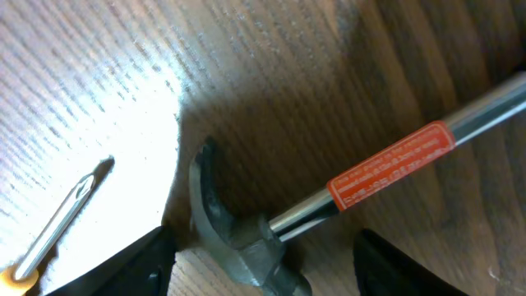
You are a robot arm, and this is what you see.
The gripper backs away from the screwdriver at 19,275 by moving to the right.
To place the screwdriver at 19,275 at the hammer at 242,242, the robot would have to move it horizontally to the right in the image.
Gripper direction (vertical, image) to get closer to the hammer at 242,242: up.
